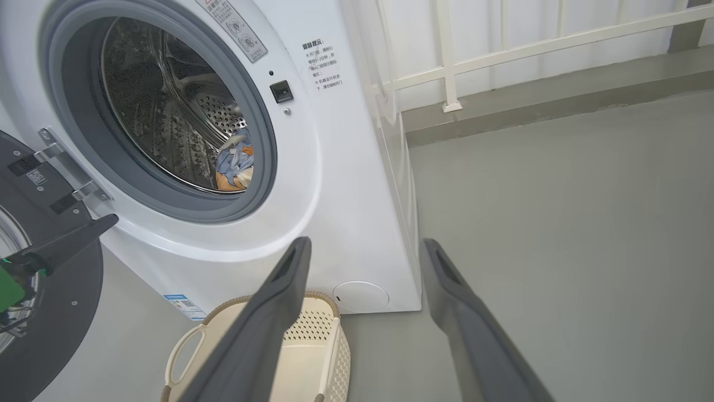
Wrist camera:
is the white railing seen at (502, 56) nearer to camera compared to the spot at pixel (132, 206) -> No
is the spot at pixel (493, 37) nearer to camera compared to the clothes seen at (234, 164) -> No
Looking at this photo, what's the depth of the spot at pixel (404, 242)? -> Approx. 41.0 cm
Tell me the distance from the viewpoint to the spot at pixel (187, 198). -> Approx. 47.0 cm
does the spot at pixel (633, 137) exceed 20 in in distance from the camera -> Yes
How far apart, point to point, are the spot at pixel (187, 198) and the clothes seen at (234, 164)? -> Approx. 10.0 cm
